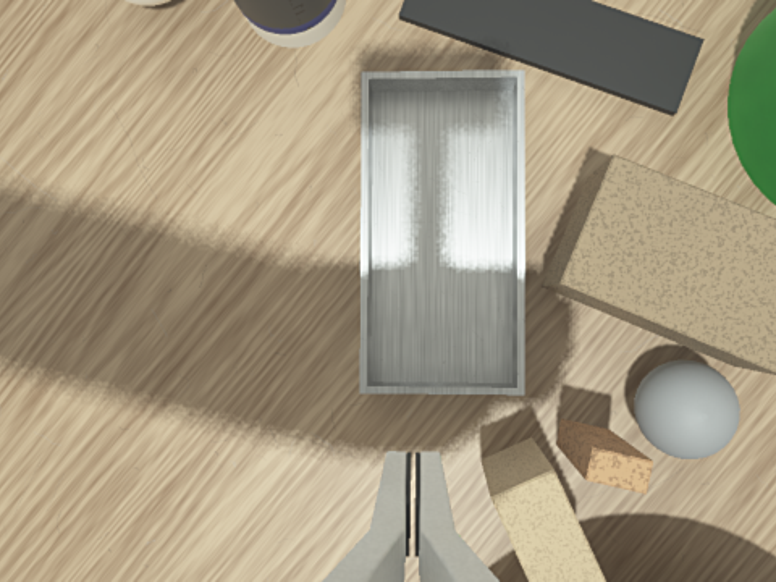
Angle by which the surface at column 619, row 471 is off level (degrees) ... 0
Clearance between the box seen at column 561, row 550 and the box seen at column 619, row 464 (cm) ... 0.8
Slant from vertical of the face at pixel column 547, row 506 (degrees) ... 90
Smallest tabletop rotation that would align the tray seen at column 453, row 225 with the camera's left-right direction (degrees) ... 90
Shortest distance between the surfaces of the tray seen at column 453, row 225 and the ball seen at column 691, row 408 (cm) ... 4.6
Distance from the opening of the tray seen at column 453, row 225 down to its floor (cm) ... 1.8
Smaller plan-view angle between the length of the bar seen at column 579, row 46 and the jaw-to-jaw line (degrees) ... 20
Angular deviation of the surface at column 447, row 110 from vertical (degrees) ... 90
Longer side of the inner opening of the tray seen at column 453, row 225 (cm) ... 12.9
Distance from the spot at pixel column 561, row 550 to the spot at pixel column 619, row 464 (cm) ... 3.6
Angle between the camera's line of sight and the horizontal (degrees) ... 85
